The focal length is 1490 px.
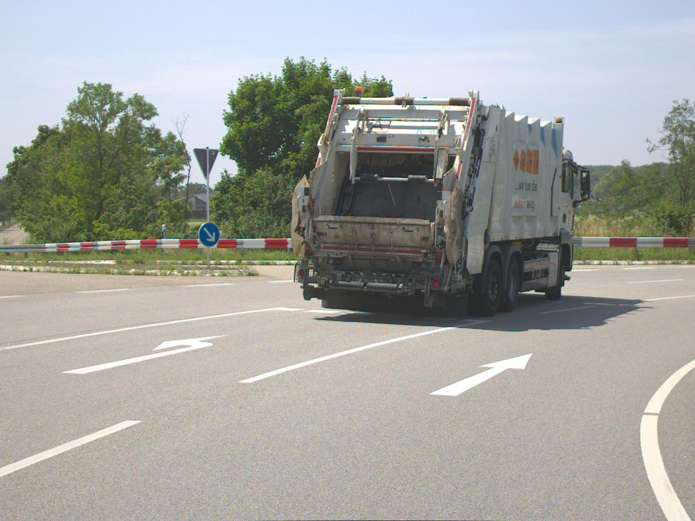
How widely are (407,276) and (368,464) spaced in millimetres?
13104

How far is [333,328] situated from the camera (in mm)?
21076

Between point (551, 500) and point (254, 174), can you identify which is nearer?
point (551, 500)

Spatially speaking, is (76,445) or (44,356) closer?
(76,445)

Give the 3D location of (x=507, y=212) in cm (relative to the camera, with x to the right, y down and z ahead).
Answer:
(263, -78, 2440)

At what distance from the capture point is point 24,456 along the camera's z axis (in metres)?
9.68

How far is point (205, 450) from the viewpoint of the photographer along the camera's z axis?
10084mm

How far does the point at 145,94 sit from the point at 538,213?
5221cm

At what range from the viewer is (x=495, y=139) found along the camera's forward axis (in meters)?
23.4

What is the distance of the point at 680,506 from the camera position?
27.3ft

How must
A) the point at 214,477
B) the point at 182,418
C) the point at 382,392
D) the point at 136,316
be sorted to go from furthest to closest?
the point at 136,316, the point at 382,392, the point at 182,418, the point at 214,477

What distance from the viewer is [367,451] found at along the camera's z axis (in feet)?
33.4

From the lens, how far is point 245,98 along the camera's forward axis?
219 feet

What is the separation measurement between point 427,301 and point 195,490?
14806mm

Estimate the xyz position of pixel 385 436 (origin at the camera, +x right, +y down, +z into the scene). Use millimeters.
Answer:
(276, 1270, 10813)

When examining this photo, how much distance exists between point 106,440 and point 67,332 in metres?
8.81

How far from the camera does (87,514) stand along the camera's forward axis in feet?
25.6

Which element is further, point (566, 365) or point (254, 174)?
point (254, 174)

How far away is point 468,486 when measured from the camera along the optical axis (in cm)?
889

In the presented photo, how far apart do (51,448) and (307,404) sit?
3.11 m

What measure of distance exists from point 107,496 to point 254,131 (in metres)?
57.2

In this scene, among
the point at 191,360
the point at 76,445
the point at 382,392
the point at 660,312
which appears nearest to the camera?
the point at 76,445

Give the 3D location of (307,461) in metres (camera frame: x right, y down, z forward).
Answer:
(-0.26, 1.30, 9.66)
